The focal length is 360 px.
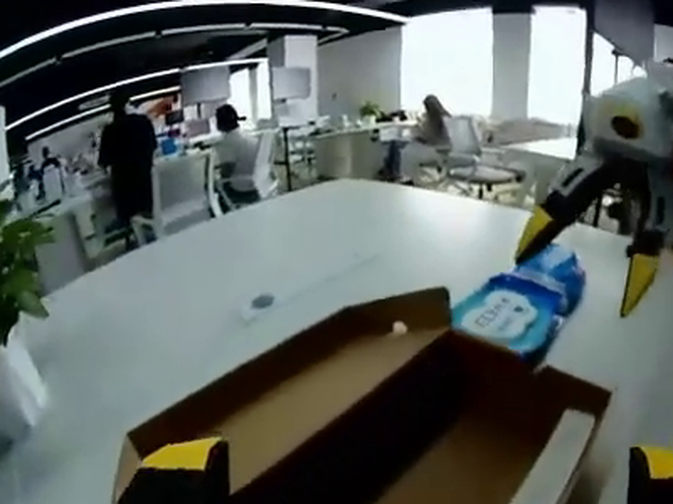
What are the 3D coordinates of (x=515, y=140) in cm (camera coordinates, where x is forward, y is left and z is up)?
(380.4, -209.8, 142.5)

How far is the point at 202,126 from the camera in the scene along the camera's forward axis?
9.886 feet

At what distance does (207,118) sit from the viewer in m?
3.045

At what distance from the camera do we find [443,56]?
4333 mm

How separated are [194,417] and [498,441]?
29.4 cm

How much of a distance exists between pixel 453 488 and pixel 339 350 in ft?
0.670

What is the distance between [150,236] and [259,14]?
402.0cm

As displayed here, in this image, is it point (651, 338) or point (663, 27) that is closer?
point (651, 338)

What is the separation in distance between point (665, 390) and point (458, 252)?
447 mm

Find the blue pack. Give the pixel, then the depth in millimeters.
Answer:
[519,308], 398 millimeters

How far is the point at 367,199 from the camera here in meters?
1.042

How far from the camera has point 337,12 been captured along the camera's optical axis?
15.304 ft

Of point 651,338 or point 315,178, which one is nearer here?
point 651,338

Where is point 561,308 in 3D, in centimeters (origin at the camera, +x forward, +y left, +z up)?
(41.5, -30.6, -7.6)

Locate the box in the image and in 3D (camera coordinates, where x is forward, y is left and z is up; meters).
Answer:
[379, 464], at (0.262, -0.028, -0.179)

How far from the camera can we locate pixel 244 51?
572.1 cm

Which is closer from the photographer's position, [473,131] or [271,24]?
[473,131]

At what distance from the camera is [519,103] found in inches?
148.74

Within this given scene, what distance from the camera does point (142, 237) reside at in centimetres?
207.4
